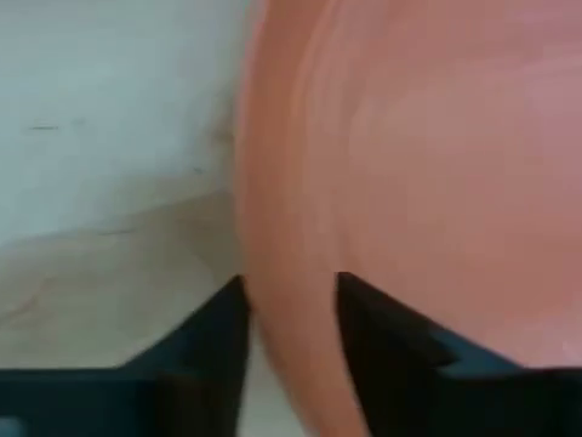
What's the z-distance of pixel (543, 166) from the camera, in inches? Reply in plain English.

The estimated depth of pixel (543, 166) from the camera is 5.9in.

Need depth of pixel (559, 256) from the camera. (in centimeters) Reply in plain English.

Measured from the camera, pixel (559, 256) is 15.4cm away.

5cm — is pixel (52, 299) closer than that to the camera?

No

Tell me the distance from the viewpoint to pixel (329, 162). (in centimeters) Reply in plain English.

The camera is separated from pixel (329, 162) by 12.4cm.

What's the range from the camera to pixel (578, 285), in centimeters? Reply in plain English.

Relative to the camera, pixel (578, 285) sits at a depth of 15.7cm.

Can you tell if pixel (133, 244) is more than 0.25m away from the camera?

No

